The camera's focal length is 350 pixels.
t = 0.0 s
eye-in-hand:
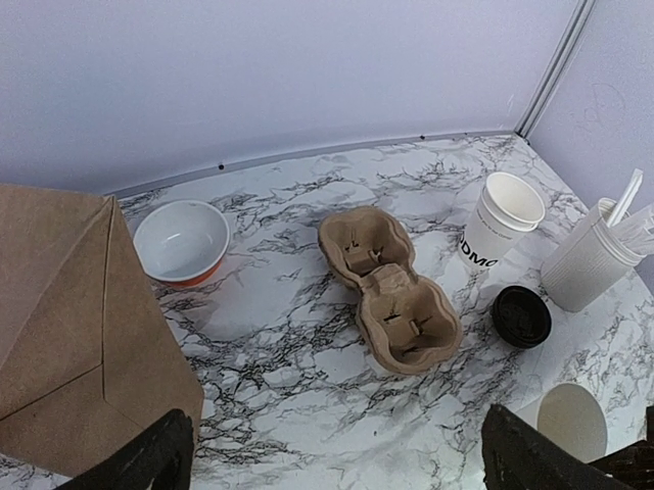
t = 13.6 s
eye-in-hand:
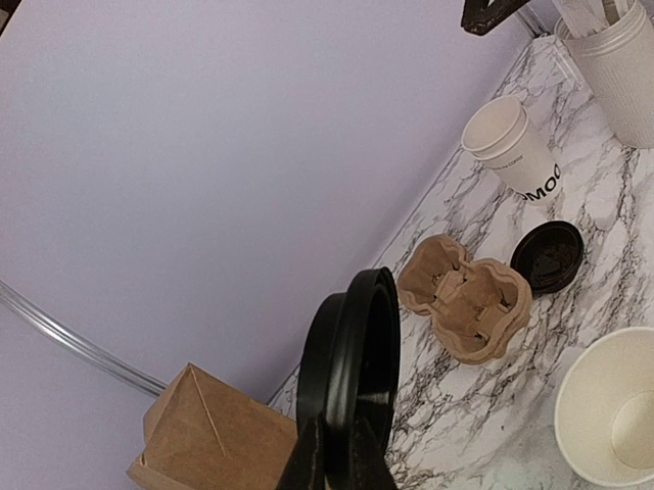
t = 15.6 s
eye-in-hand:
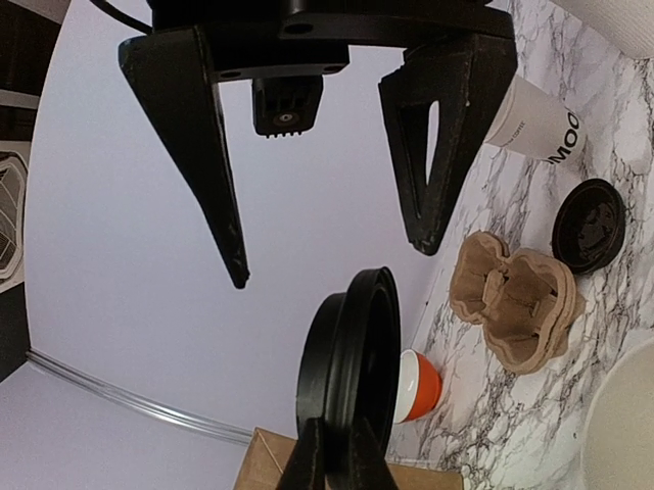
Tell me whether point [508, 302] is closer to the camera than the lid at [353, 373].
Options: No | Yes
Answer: No
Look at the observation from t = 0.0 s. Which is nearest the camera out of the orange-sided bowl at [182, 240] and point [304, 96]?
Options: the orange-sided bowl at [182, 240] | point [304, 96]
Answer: the orange-sided bowl at [182, 240]
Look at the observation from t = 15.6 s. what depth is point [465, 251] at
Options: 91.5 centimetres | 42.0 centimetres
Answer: 42.0 centimetres
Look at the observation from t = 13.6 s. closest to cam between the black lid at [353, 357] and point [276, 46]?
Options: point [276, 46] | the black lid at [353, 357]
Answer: the black lid at [353, 357]
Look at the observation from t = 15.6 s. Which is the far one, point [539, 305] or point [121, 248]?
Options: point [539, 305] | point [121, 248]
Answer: point [121, 248]
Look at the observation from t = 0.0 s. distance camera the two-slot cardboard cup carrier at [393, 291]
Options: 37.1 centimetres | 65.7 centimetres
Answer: 37.1 centimetres
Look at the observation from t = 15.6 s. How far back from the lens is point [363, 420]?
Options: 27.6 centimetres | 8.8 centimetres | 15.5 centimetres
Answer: 8.8 centimetres
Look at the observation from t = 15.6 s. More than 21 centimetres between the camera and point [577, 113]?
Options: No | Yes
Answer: Yes
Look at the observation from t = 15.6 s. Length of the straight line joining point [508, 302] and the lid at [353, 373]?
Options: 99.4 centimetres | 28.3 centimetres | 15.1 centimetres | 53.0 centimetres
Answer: 28.3 centimetres
